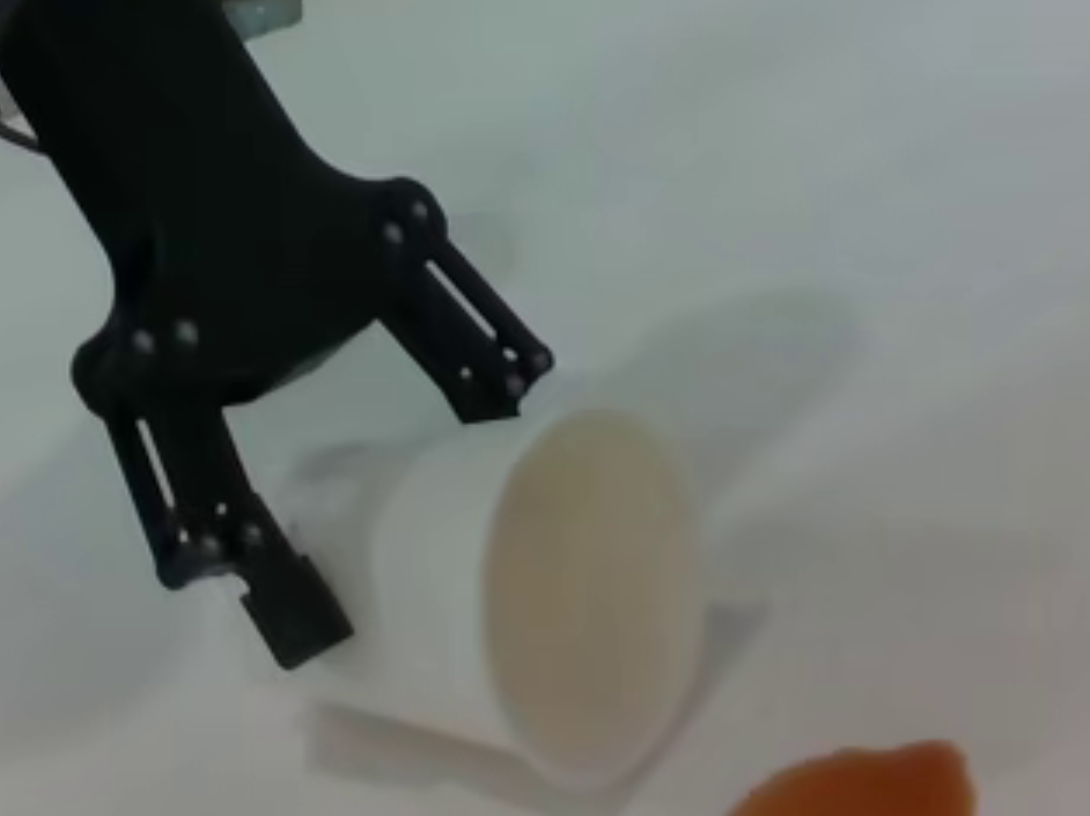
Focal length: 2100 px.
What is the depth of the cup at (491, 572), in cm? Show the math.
Real span ≈ 5.8 cm
Edges: (480, 430), (506, 748)
Span in the image = √((506 − 480)² + (748 − 430)²) = 319 px
Distance from the camera = focal length × real span / span in the image = 2100 × 5.8 / 319 = 38.2 cm
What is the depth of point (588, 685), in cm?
40.2
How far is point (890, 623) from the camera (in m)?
0.428
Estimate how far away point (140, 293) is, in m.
0.391
